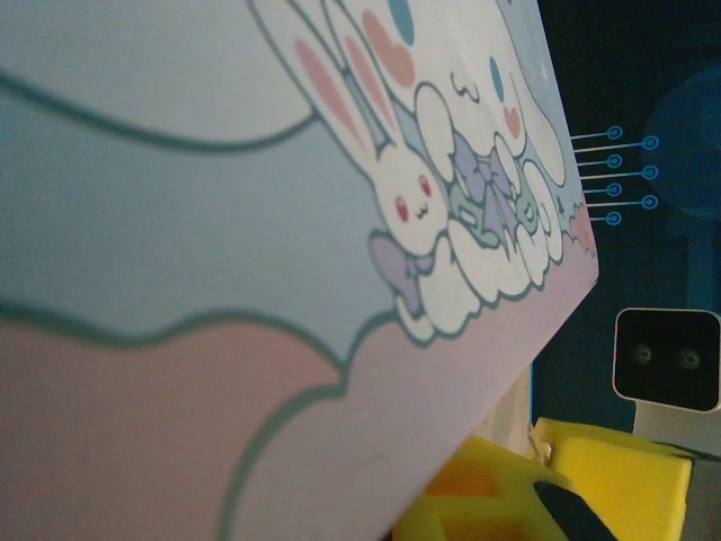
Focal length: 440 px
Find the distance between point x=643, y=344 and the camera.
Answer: 7.7 in
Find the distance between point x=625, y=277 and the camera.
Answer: 21.9 in
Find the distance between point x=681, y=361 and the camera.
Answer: 7.2 in
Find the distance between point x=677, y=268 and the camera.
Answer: 20.7 in
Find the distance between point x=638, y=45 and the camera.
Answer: 21.6 in
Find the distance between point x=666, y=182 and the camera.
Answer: 21.0 in
